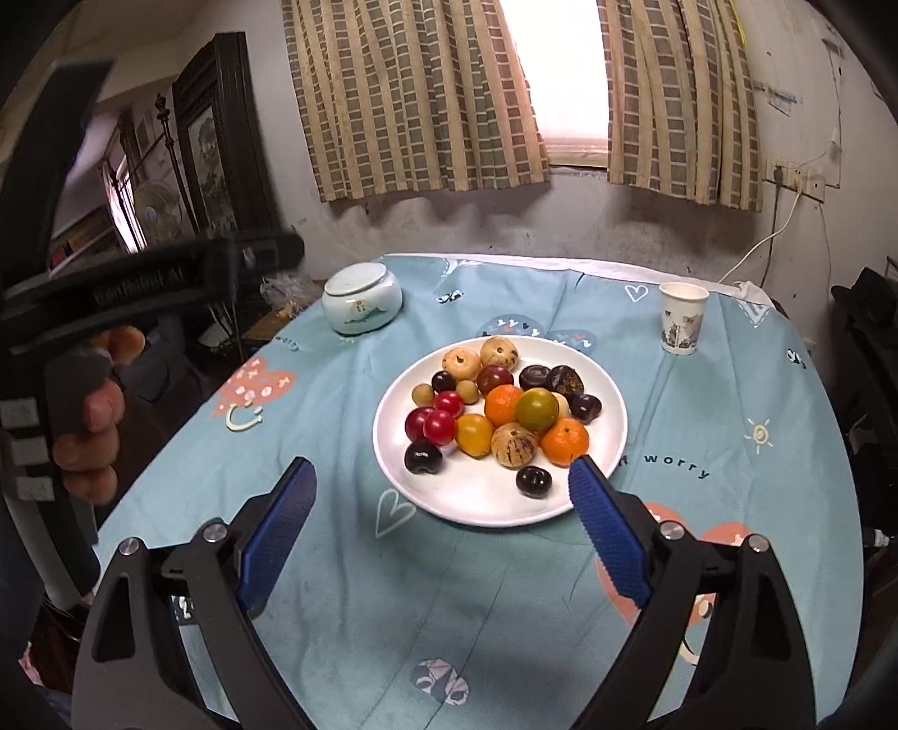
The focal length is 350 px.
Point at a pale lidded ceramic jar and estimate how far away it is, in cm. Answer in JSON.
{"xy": [362, 301], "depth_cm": 51.1}
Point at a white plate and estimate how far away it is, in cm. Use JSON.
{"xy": [483, 506], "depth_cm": 28.3}
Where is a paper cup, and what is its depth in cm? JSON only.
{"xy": [682, 318], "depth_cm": 35.4}
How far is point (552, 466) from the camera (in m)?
0.303
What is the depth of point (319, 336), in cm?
56.3
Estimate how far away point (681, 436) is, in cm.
29.1
